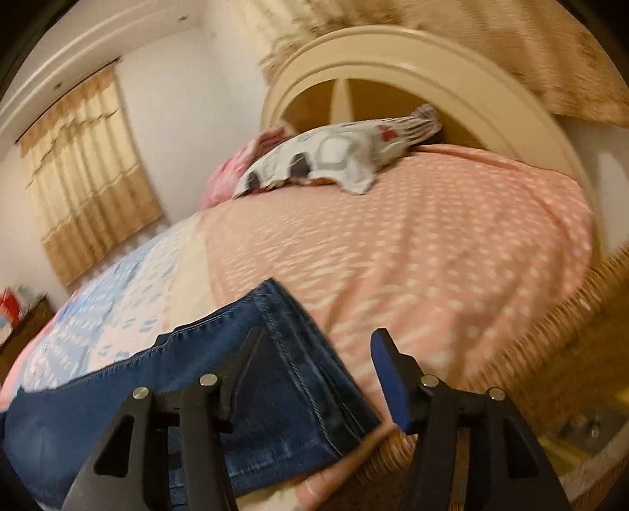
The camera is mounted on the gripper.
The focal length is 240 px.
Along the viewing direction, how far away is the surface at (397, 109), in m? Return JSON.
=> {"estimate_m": 0.546}
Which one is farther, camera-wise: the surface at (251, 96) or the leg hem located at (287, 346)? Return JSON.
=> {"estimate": "surface at (251, 96)"}
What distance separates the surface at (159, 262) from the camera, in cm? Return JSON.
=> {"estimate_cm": 51.4}
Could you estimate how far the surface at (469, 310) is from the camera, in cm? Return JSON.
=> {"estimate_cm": 14.5}
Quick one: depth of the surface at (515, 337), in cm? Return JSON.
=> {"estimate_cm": 12.4}
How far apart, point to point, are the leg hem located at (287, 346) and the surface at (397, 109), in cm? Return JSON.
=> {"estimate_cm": 69.0}
